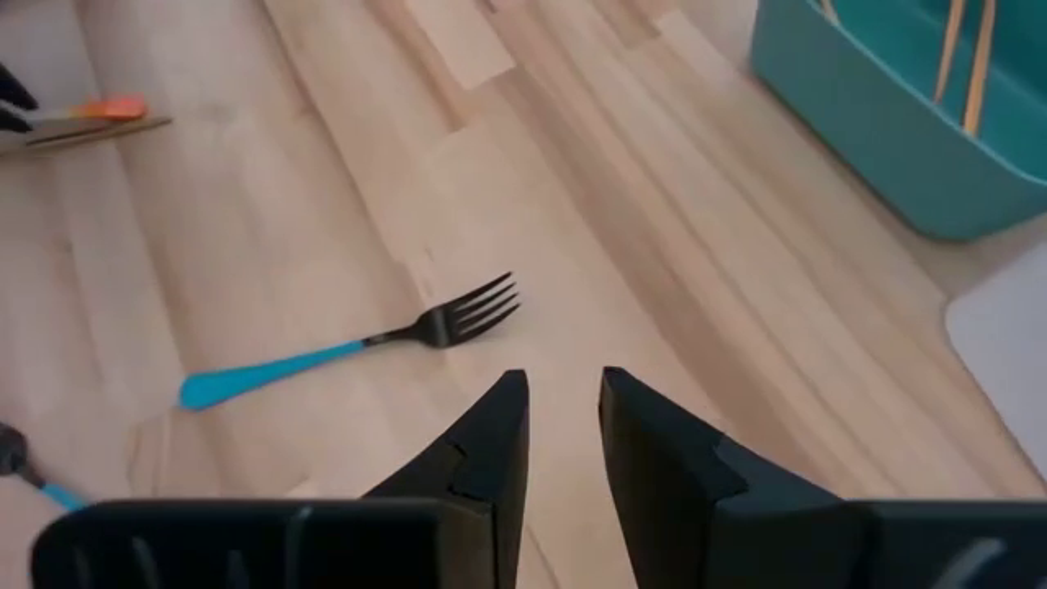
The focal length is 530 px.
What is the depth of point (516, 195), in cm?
32.8
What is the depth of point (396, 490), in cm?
6.0
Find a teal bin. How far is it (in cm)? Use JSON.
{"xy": [853, 72], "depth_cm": 26.6}
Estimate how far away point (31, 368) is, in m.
0.314
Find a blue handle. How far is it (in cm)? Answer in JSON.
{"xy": [208, 390], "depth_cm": 29.9}
